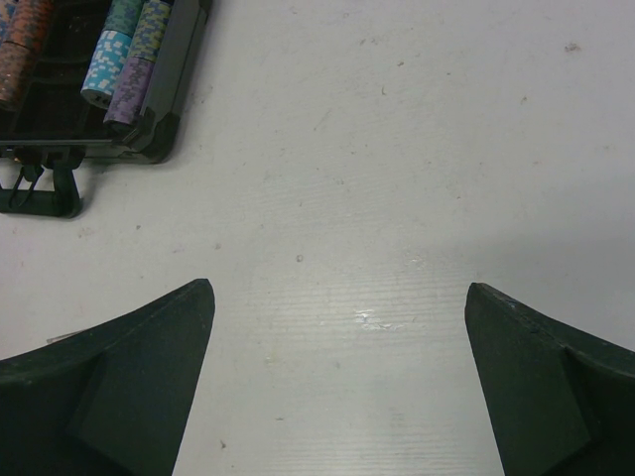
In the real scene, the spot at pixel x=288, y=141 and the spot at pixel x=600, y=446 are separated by 34.2cm, point to point.
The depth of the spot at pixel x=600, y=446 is 6.8cm.
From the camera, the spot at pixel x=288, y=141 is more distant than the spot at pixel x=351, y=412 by 8.3cm.
